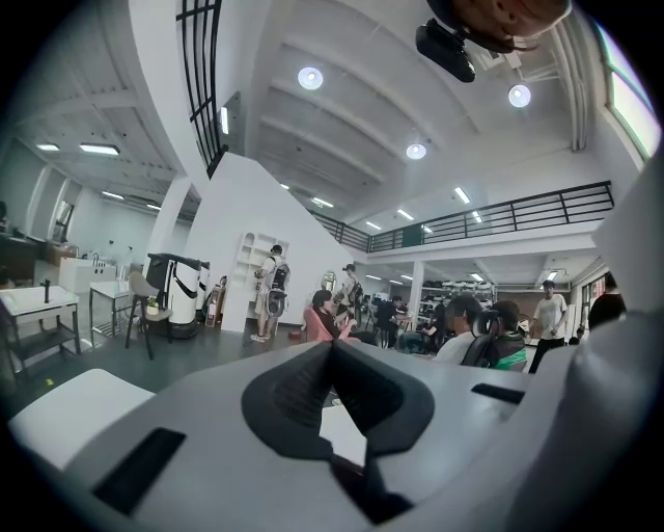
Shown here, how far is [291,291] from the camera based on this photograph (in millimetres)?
3526

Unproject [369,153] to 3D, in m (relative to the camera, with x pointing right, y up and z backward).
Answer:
(1.536, 4.127, -5.218)

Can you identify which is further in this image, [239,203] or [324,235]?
[324,235]

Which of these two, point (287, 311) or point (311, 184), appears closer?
point (287, 311)

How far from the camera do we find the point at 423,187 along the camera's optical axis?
4.988 meters

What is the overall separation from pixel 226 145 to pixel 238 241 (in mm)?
2689

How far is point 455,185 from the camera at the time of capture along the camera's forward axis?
13.174 ft

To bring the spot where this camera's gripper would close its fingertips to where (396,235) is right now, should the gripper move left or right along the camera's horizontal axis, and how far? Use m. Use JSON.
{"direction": "right", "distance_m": 2.506}

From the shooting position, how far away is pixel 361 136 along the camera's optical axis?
4612mm

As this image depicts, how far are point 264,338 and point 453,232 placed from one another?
543.0 cm

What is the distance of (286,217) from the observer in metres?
3.603

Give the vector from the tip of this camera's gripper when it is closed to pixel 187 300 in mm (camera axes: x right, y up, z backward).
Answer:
(-1879, -468, -1505)

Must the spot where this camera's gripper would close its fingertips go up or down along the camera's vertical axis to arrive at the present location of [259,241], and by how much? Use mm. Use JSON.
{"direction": "up", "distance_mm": 476}

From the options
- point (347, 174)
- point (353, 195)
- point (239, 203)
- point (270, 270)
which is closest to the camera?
point (270, 270)

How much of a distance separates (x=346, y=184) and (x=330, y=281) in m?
5.181

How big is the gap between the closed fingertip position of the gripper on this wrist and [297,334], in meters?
3.305

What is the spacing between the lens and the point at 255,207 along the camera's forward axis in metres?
3.274

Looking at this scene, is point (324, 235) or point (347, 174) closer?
point (324, 235)

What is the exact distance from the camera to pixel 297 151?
5529 millimetres

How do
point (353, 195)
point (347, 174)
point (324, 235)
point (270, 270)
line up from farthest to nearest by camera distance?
point (353, 195)
point (347, 174)
point (324, 235)
point (270, 270)

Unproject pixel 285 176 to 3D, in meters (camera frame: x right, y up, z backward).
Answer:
(-2.140, 4.167, -6.998)

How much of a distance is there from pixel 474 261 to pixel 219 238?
20.290 ft

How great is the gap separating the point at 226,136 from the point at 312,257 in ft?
18.019

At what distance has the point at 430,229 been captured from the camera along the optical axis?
4646 millimetres

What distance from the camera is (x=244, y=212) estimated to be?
3155 mm

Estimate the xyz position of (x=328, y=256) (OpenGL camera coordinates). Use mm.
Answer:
(-34, 134, -4072)

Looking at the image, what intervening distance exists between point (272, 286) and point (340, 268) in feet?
7.081
